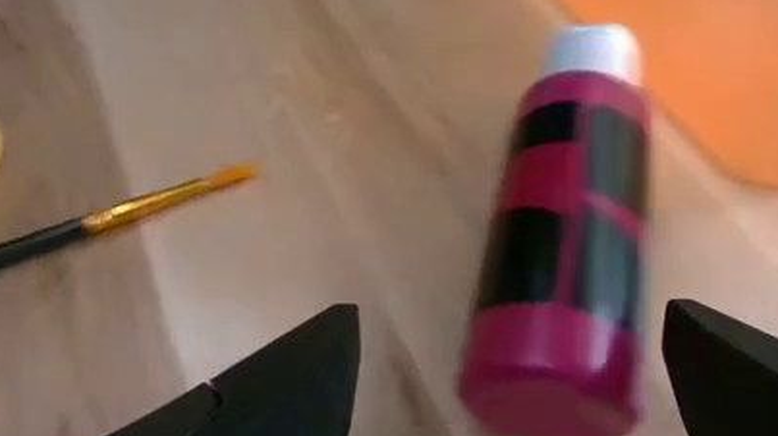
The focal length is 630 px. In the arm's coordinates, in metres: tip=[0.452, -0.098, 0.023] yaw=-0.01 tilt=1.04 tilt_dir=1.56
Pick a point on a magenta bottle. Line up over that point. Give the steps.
Magenta bottle: pixel (566, 257)
Going straight down, the gripper lands at: (524, 321)
Gap right in the image ~ 0.007 m
Gap up in the image ~ 0.008 m
Image right, in the arm's axes = (cos(yaw), sin(yaw)) = (cos(-0.01), sin(-0.01)) = (1.000, -0.010)
Image up, in the arm's axes = (-sin(yaw), cos(yaw)) = (0.010, 1.000)
Move = gap right * image right + gap up * image up = 0.007 * (1.000, -0.010) + 0.008 * (0.010, 1.000) = (0.007, 0.008) m
Target = tip + move = (0.452, -0.098) + (0.007, 0.008) = (0.459, -0.090) m
Length of the move = sqrt(0.007**2 + 0.008**2) = 0.011 m
Lined up to begin with (within 0.02 m)? 0.011 < 0.02, so yes
